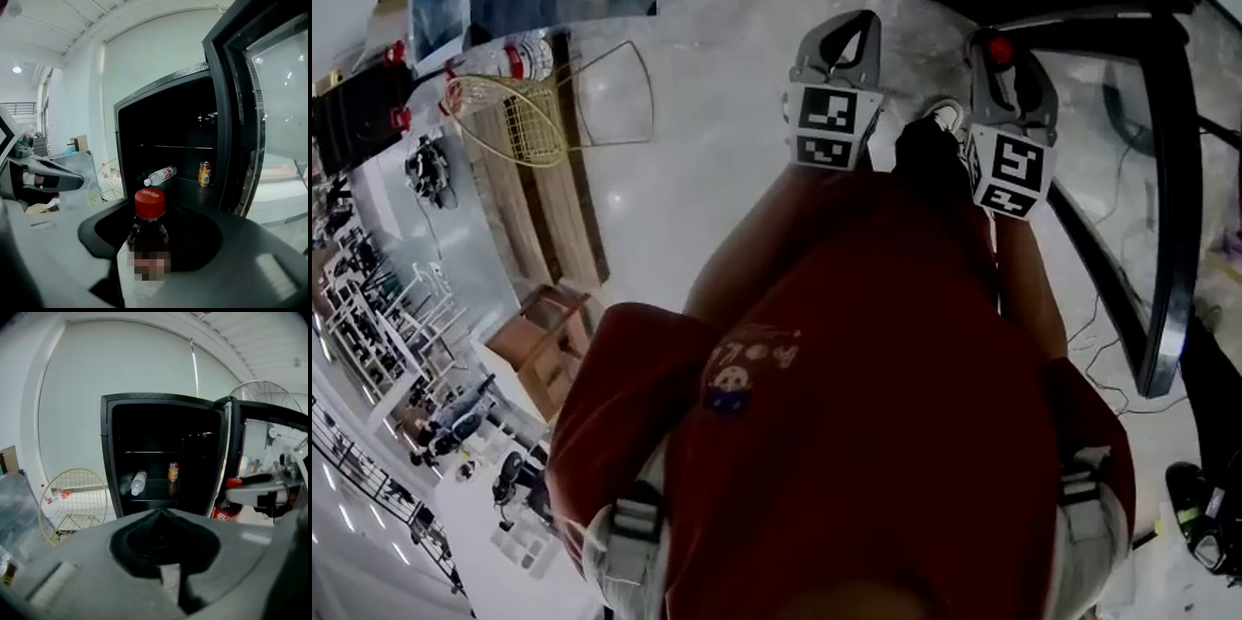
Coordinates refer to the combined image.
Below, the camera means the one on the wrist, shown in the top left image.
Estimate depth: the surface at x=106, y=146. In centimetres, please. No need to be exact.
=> about 126 cm
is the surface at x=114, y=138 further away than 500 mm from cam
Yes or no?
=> yes
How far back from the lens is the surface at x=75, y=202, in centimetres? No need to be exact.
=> about 83 cm
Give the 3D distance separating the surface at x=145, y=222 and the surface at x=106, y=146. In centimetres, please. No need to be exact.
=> about 136 cm
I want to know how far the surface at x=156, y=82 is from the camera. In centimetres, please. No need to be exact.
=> about 20 cm
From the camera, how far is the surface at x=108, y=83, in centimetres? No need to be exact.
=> about 104 cm
